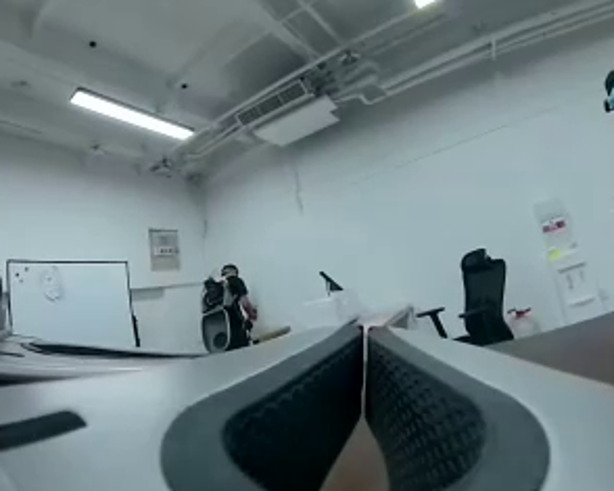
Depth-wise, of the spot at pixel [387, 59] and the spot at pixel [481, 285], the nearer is the spot at pixel [481, 285].
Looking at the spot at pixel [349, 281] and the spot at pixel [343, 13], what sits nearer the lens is the spot at pixel [343, 13].
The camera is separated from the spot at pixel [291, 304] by 3.87 metres.
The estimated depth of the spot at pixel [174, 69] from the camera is 2.91 metres.
